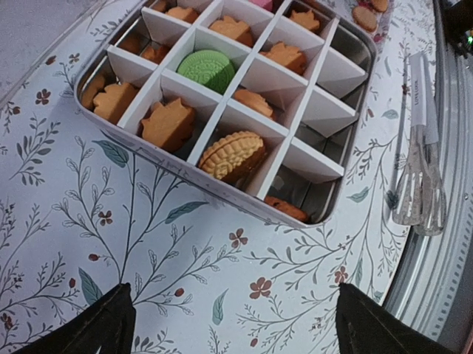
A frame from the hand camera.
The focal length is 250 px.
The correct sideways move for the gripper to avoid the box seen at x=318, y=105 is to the left.
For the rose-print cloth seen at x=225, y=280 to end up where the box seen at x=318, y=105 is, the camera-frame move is 0.07 meters to the right, 0.13 meters up and 0.01 meters back.
